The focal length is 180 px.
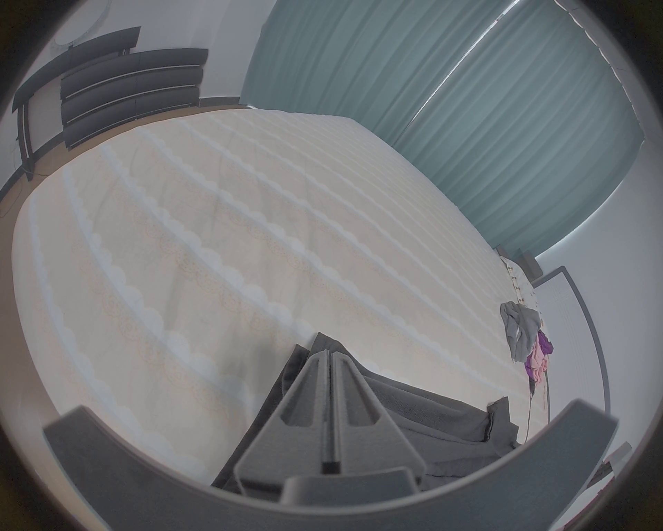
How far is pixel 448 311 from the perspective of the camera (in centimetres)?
30.8

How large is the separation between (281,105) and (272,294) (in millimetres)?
1974

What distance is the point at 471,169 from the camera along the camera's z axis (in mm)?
1047

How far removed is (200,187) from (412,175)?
878 mm

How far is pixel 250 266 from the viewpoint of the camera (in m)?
0.175

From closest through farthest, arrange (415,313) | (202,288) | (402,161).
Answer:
(202,288)
(415,313)
(402,161)

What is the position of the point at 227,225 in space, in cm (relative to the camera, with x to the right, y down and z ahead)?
(-11.7, -4.5, 18.3)

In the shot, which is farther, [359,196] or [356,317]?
[359,196]

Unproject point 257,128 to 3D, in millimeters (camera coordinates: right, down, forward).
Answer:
(-172, -322, 339)

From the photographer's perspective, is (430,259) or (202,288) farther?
(430,259)

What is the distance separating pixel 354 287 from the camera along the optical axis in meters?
0.227

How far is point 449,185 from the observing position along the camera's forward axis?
47.44 inches

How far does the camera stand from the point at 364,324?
0.206 m

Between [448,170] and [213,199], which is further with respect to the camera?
[448,170]

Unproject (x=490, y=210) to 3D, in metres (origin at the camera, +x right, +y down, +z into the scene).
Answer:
(1.336, -0.466, 1.155)

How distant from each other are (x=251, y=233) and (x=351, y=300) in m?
0.141

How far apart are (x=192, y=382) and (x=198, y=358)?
0.020 metres

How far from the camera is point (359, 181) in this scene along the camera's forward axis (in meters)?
0.404

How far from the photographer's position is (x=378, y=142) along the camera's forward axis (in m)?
0.845

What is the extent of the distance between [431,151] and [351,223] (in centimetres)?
135.3

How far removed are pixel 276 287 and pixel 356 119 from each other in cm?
158.1

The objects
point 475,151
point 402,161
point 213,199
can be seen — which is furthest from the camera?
point 475,151

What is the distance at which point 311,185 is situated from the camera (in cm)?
29.9
